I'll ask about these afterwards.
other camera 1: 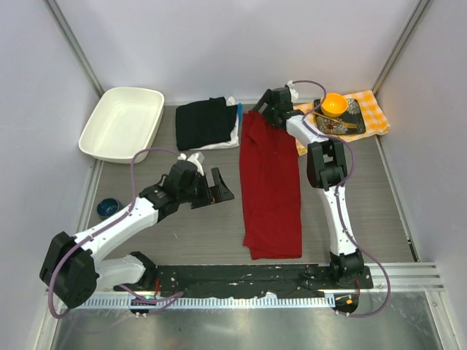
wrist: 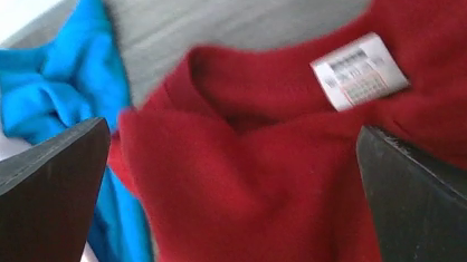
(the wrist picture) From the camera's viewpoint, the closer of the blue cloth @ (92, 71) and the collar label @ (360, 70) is the collar label.
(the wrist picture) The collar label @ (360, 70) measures 0.9 inches across.
